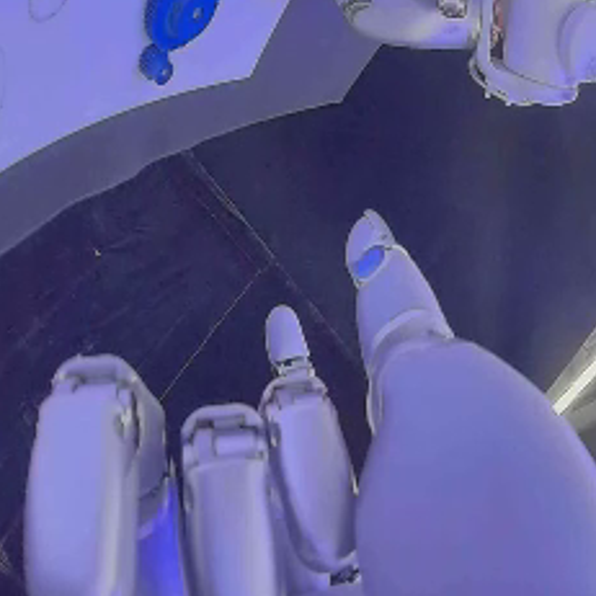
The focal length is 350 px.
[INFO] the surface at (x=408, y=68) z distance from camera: 84.0 centimeters
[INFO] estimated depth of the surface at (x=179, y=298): 82.7 centimeters
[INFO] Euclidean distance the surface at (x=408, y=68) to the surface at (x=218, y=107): 66.6 centimeters
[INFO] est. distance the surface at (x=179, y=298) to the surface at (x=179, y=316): 3.6 centimeters
